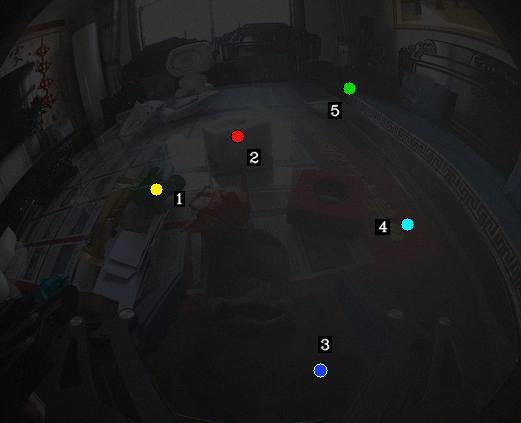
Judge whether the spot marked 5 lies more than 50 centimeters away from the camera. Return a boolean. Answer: true
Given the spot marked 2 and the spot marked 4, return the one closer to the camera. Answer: spot marked 4
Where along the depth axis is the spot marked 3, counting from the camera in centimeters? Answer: 9.6
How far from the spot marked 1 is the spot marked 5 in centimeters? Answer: 158.8
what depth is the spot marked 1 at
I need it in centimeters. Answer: 18.8
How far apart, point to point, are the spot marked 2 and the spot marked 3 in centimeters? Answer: 25.4
